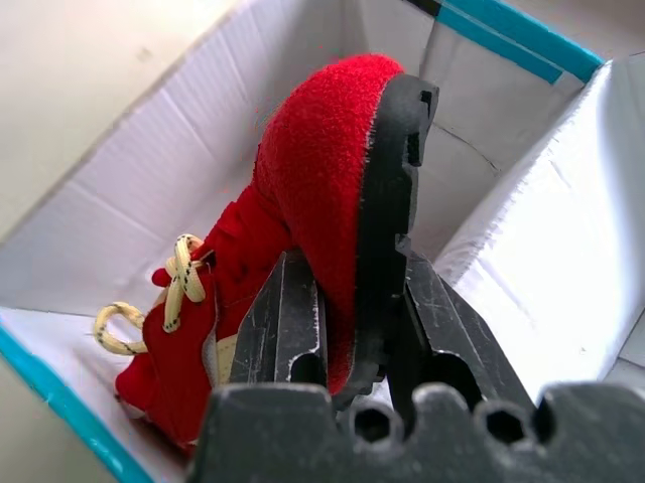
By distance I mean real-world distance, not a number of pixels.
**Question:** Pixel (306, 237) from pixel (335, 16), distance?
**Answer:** 21.1 centimetres

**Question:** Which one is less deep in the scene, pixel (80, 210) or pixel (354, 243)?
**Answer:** pixel (354, 243)

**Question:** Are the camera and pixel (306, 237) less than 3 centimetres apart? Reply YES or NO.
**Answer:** NO

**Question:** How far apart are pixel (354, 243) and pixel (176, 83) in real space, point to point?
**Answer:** 16.0 centimetres

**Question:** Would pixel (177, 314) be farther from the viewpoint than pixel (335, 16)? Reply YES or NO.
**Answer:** NO

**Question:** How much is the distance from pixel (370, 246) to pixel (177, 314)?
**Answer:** 8.4 centimetres

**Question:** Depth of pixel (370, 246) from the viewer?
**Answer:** 6.6 centimetres

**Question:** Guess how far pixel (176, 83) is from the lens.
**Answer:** 18.8 centimetres

